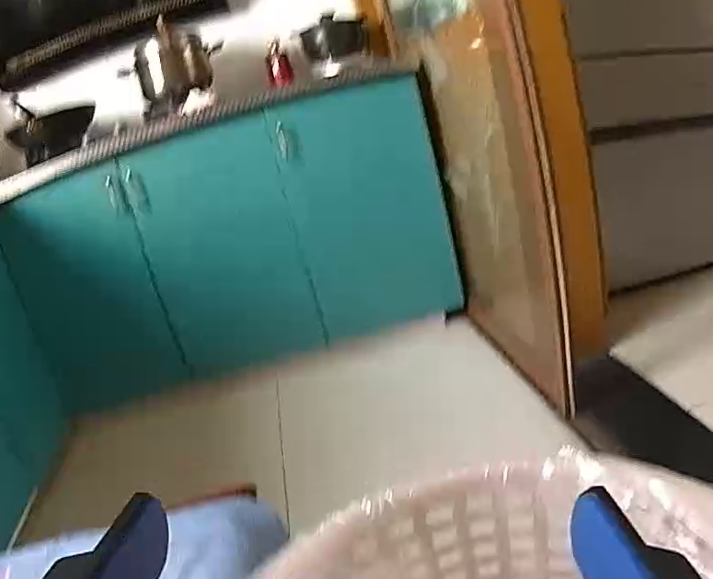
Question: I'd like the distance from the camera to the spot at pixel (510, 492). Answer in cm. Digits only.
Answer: 31.0

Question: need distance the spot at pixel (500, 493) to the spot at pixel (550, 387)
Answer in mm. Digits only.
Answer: 923

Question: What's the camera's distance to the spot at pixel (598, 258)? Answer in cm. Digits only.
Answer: 123.8

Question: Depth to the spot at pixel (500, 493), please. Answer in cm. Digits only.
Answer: 31.1

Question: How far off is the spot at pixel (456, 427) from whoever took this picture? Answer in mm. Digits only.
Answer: 1197

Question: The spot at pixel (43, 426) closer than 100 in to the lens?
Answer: Yes.

